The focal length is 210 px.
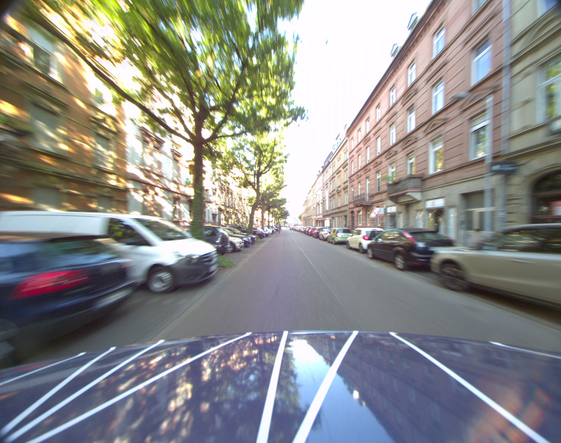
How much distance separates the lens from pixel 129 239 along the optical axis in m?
4.86

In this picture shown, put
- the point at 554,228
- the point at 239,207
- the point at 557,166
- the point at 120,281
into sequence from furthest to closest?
the point at 239,207 > the point at 554,228 > the point at 557,166 > the point at 120,281

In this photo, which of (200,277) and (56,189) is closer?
(200,277)

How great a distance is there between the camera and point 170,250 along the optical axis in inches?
195

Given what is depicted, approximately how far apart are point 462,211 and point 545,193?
9.65ft

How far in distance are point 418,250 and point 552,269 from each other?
345 centimetres

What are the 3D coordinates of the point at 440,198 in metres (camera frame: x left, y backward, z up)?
(-9.73, -12.31, 1.37)

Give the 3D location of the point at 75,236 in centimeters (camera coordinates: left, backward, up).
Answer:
(466, -483, -36)

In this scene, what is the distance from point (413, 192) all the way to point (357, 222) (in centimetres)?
1351

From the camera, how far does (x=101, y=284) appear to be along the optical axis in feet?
9.75

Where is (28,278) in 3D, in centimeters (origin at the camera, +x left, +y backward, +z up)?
(277, -234, -63)

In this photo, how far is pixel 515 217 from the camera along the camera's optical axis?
325 inches

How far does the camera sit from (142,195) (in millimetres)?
15288

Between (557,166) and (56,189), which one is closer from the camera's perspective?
(557,166)

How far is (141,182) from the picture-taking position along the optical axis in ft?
49.1

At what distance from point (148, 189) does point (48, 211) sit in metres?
6.49

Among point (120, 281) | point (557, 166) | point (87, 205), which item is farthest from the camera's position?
point (87, 205)

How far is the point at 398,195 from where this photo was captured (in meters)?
15.2

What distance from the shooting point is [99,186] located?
1178 centimetres

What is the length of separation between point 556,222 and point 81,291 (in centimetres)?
1345

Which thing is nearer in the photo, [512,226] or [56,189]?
[512,226]

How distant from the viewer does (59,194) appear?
32.7 ft

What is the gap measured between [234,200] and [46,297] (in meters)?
41.8
